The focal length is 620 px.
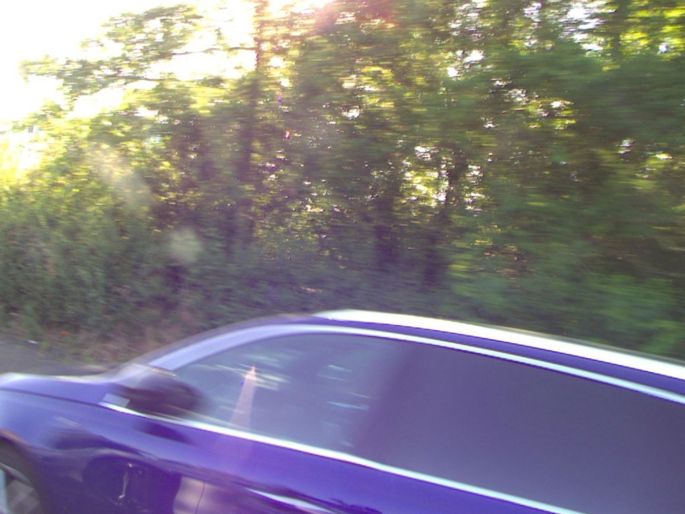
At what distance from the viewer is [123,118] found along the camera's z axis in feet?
29.4

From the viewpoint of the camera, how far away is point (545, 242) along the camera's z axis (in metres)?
5.75

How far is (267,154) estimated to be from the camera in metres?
7.15

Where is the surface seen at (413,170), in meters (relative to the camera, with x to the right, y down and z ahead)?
(0.67, -0.82, 6.21)

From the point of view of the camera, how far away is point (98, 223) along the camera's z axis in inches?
335

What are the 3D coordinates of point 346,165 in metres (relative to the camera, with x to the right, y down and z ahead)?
(0.03, -0.97, 6.88)

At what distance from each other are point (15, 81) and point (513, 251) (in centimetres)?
585

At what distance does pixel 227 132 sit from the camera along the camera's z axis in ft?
20.9

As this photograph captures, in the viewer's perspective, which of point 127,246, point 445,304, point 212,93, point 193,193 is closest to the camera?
point 445,304

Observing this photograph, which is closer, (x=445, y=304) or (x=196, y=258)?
(x=445, y=304)

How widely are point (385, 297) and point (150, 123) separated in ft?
11.3

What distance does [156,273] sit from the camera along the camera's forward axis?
7.41 m

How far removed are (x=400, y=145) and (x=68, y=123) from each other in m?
4.72

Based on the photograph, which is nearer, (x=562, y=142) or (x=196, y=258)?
(x=562, y=142)

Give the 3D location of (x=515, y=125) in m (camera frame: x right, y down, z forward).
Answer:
(1.38, -1.03, 5.28)

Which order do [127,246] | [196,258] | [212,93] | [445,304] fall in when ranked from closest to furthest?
[445,304] < [212,93] < [196,258] < [127,246]

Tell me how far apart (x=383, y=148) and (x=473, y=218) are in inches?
42.7

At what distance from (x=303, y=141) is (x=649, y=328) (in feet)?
11.3

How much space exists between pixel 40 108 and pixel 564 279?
7219 millimetres

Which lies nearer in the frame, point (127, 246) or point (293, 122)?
point (293, 122)

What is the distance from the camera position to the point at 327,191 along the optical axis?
6.77 metres

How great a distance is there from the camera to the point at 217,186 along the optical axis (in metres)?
7.20

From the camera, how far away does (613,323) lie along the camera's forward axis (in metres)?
5.36
